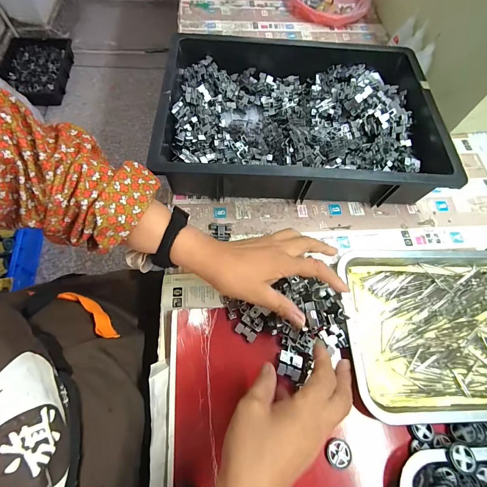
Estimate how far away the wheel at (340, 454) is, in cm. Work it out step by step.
Edges: (338, 438), (338, 470)
Actual size ≈ 3.6 cm
Size in the image = 470 - 438 = 32 px
Focal length ≈ 290 px
Distance from the camera = focal length * actual size / size in the image = 290 * 3.6 / 32 = 32.6 cm
